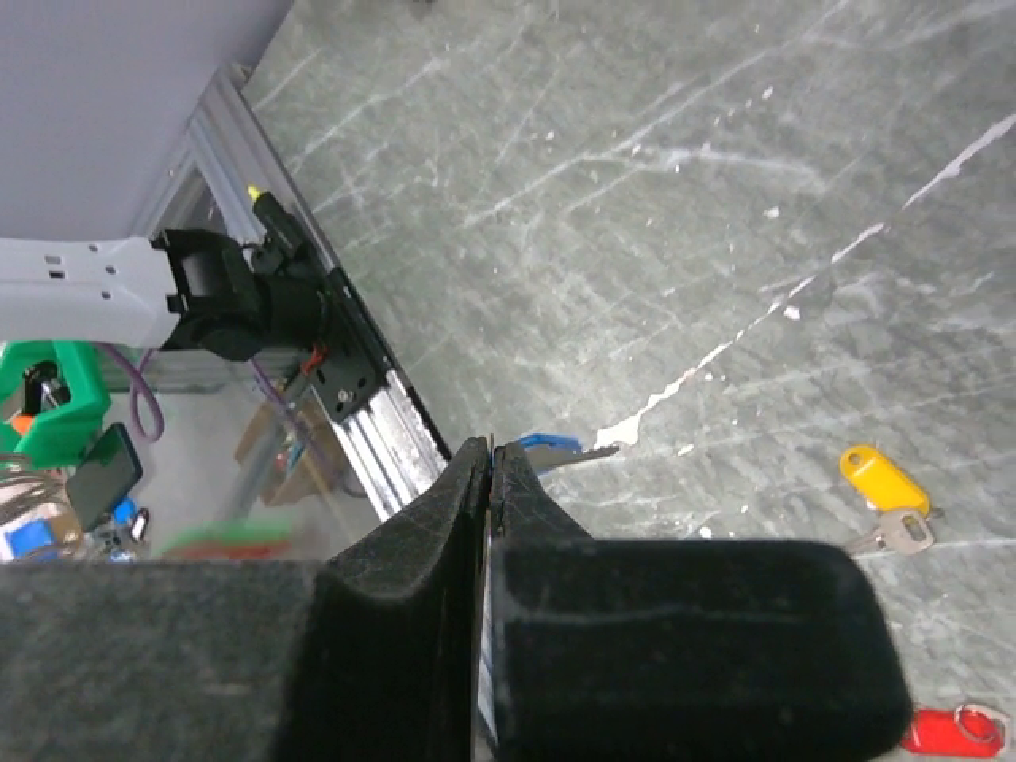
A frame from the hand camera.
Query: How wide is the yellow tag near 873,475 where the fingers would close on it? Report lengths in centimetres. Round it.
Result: Around 2cm, I'd say.
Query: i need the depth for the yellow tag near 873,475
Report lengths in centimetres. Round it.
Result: Roughly 33cm from the viewpoint.
